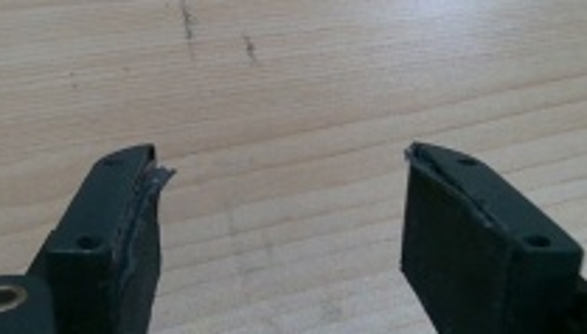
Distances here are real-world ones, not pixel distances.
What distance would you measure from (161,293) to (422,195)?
9.2cm

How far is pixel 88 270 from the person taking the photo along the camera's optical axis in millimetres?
71

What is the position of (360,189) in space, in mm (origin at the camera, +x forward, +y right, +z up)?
(191, 20, -7)

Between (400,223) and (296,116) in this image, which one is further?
(296,116)

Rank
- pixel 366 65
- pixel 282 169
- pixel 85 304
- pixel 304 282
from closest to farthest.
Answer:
pixel 85 304 < pixel 304 282 < pixel 282 169 < pixel 366 65

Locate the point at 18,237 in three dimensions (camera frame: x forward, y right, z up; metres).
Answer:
(0.171, -0.081, -0.021)

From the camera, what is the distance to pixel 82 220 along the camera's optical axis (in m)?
0.077

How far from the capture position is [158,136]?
0.196 metres

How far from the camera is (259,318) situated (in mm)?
164

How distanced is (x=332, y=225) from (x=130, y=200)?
4.10 inches

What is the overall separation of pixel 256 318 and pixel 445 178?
8.6 centimetres

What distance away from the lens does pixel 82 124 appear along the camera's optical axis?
0.196 metres

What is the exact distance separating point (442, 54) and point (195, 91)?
9.1 cm

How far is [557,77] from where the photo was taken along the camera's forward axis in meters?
0.225

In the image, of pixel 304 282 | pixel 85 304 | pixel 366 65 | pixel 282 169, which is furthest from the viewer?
pixel 366 65

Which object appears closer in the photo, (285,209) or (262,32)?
(285,209)

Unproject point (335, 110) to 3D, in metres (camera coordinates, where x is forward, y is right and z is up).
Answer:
(0.208, 0.013, 0.019)

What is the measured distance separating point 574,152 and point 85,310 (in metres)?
0.177

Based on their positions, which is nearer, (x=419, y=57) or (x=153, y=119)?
(x=153, y=119)

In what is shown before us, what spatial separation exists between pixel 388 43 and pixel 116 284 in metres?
0.176

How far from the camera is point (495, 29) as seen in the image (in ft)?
0.781

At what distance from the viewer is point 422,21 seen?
23.8 cm

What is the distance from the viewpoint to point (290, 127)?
0.664 ft
